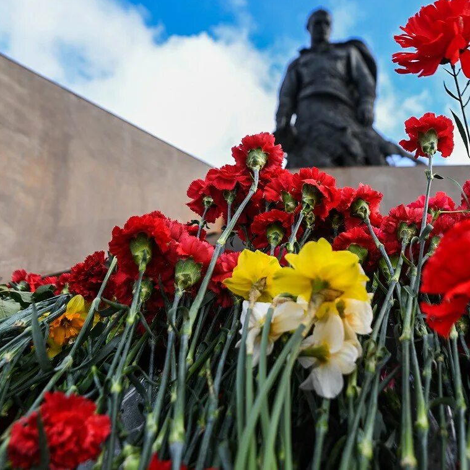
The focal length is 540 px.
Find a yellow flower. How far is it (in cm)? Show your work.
Pixel: (322, 274)
Edges: (275, 274), (368, 278)
Span in the image = sqrt((368 - 275)**2 + (278 - 274)**2) = 93 px
Real span ~ 7.2 cm
Depth = focal length * real span / span in the image = 540 * 7.2 / 93 = 41.8 cm
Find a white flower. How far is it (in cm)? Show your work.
Pixel: (277, 325)
Edges: (236, 345), (302, 303)
Span in the image = sqrt((302 - 236)**2 + (345 - 303)**2) = 78 px
Real span ~ 6.2 cm
Depth = focal length * real span / span in the image = 540 * 6.2 / 78 = 42.9 cm
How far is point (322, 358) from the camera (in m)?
0.417
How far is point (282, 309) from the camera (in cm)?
42.9
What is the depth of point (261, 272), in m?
0.457
